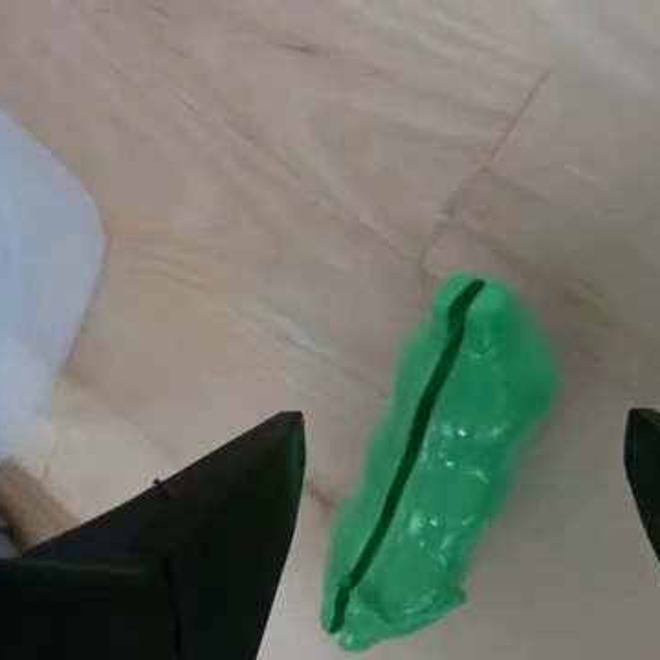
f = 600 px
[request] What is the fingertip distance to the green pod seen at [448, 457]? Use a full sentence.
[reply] The green pod seen at [448, 457] is located 0.6 cm from the end effector's fingertips.
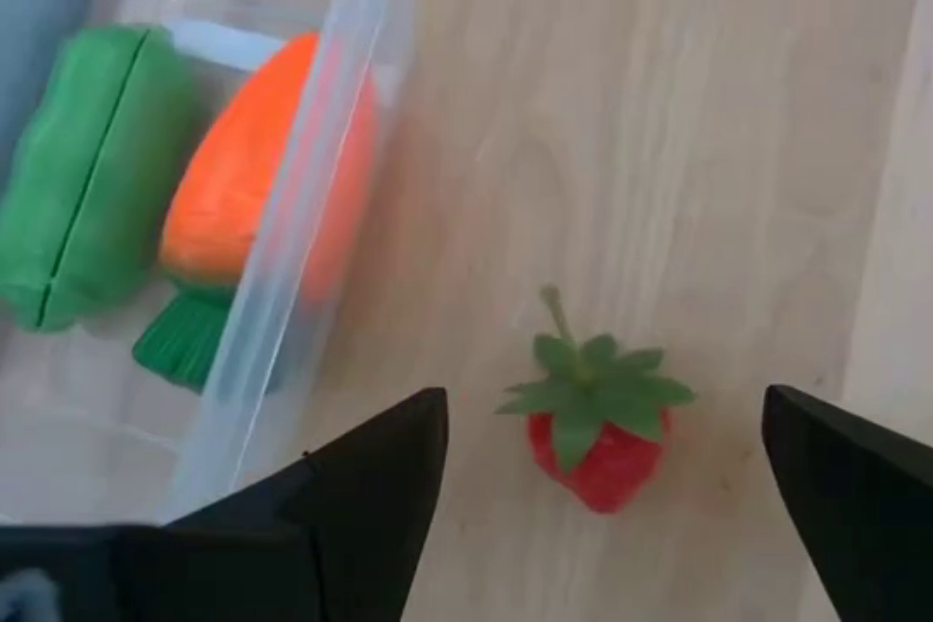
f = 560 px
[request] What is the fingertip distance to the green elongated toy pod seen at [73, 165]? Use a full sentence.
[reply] The green elongated toy pod seen at [73, 165] is located 14.6 cm from the end effector's fingertips.
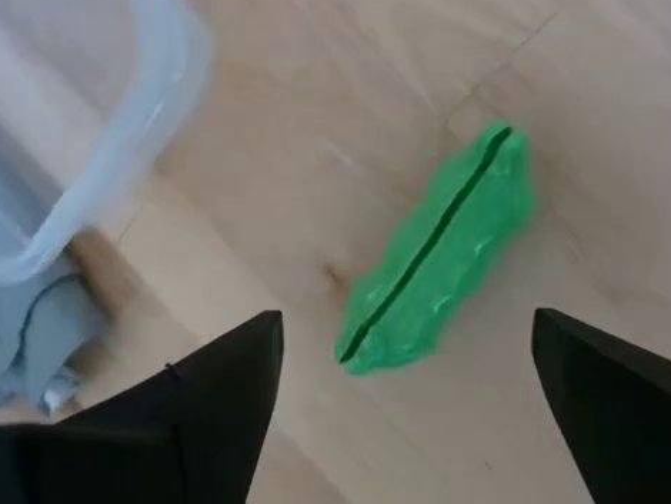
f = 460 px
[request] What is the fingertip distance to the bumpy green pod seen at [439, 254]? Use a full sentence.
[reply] The bumpy green pod seen at [439, 254] is located 3.3 cm from the end effector's fingertips.
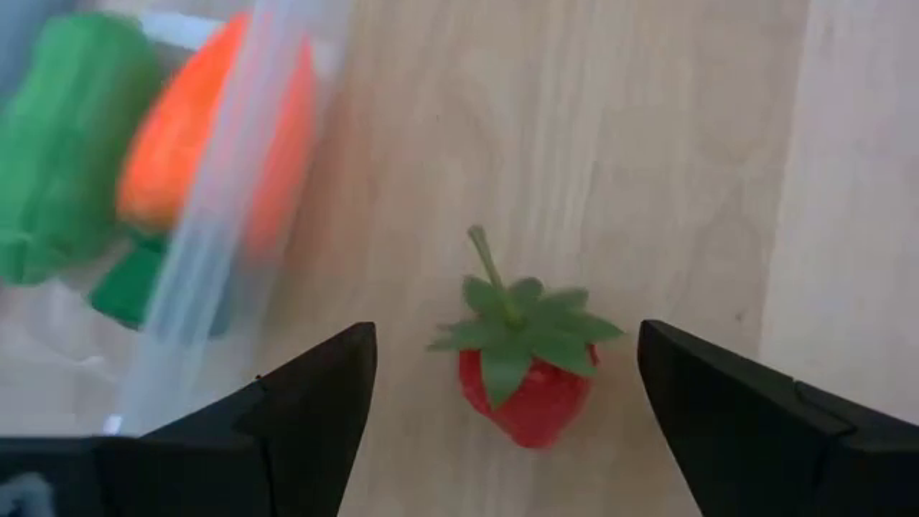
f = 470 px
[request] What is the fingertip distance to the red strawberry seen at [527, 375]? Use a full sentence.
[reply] The red strawberry seen at [527, 375] is located 1.4 cm from the end effector's fingertips.
